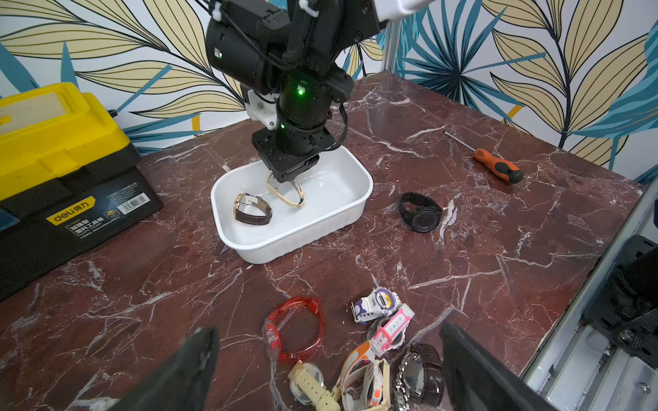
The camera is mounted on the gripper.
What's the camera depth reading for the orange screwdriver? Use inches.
17.8 inches
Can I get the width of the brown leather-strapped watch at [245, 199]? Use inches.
2.5 inches
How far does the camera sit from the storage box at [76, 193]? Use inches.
12.8 inches
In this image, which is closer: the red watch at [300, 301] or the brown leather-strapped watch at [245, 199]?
the red watch
